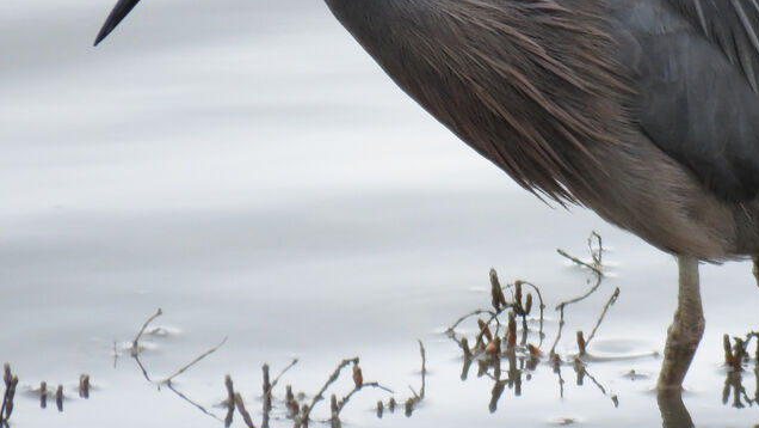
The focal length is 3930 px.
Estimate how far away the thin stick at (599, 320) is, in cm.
1239.8
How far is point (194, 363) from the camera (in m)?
11.79
